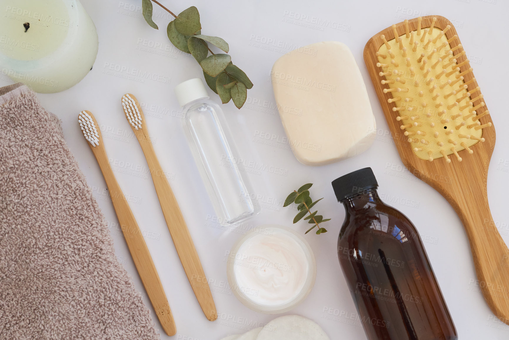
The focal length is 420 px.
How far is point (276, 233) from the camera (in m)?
0.321
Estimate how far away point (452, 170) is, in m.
0.323
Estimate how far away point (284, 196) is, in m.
0.338
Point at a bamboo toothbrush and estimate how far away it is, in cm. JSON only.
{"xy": [170, 210], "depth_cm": 33.2}
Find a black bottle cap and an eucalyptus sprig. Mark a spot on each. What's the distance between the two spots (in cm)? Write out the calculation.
Black bottle cap: pixel (354, 183), depth ≈ 29.4 cm
Eucalyptus sprig: pixel (306, 207), depth ≈ 32.9 cm
Gap across the image ≈ 3.6 cm
Depth gap = 32.9 - 29.4 = 3.5 cm
Total distance = sqrt(gap across the image^2 + depth gap^2) = sqrt(3.6^2 + 3.5^2) = 5.0 cm
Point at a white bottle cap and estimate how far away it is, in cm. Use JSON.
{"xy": [190, 91], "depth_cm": 31.0}
